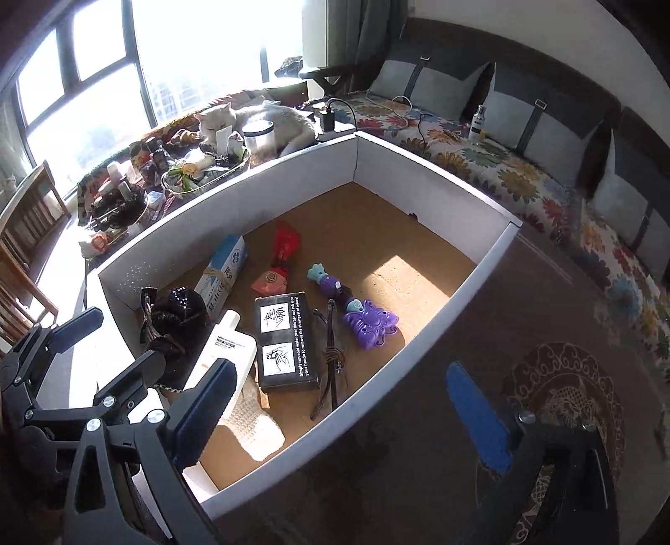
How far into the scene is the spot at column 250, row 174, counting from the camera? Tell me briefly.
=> 31.8 centimeters from the camera.
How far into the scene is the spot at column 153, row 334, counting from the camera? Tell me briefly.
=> 24.5 centimeters from the camera.
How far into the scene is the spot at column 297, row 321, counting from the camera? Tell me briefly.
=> 26.1 centimeters from the camera.
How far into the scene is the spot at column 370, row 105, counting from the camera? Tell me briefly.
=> 101.0 centimeters from the camera.
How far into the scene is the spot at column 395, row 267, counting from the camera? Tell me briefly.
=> 34.7 centimeters from the camera.
